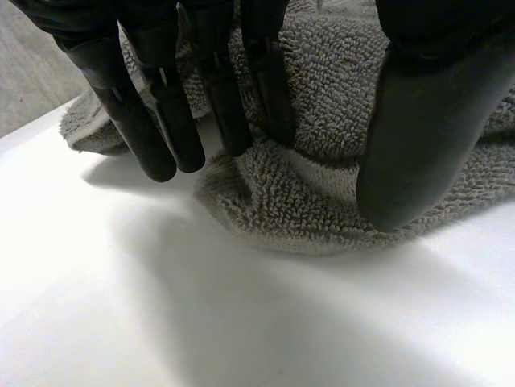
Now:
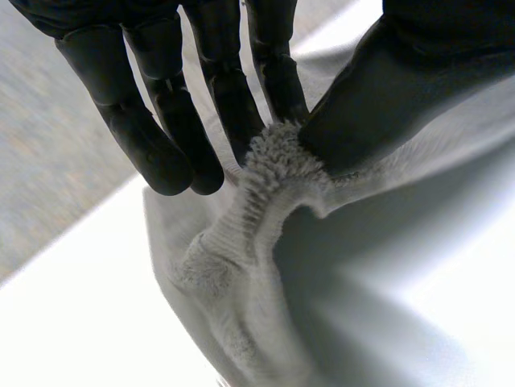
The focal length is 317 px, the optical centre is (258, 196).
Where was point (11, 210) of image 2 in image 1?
out of view
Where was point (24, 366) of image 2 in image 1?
out of view
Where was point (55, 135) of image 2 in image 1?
out of view
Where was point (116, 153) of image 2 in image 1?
out of view
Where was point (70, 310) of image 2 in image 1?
out of view
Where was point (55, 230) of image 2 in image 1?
out of view
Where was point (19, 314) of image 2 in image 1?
out of view
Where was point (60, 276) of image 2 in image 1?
out of view
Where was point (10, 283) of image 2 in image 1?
out of view
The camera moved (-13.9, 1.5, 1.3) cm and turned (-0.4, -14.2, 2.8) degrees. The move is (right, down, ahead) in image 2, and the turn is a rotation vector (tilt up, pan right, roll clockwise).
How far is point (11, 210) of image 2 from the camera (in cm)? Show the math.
Same point in image 1: out of view, so can't triangulate
Depth ≈ 52.4 cm
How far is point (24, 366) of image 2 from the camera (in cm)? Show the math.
Same point in image 1: out of view, so can't triangulate
Depth ≈ 29.2 cm
